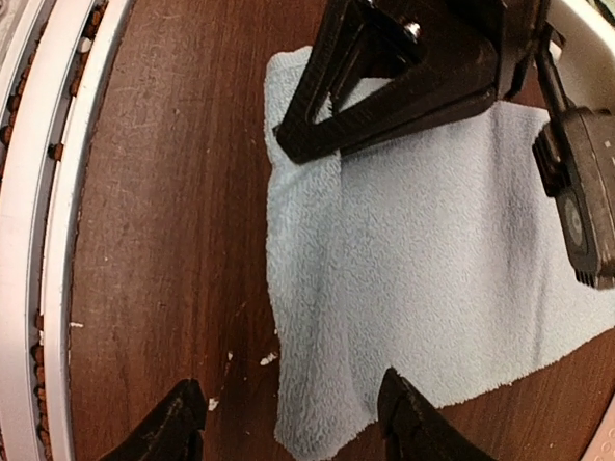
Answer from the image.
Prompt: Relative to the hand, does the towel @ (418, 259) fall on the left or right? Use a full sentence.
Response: In this image, the towel @ (418, 259) sits on the gripper's right.

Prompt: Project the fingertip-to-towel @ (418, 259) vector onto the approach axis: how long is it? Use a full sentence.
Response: The remaining forward travel before the fingers are even with the towel @ (418, 259) is 7 centimeters.

